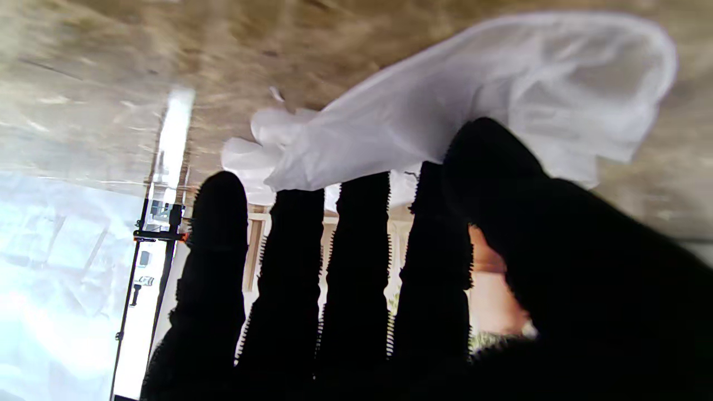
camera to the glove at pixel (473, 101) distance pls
3.1 in.

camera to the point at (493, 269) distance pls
17.9 in.

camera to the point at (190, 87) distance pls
4.1 in.

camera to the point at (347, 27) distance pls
2.7 in.

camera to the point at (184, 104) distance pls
4.6 in.

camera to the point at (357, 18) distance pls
2.6 in.

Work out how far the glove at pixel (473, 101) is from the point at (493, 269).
17.3 in.

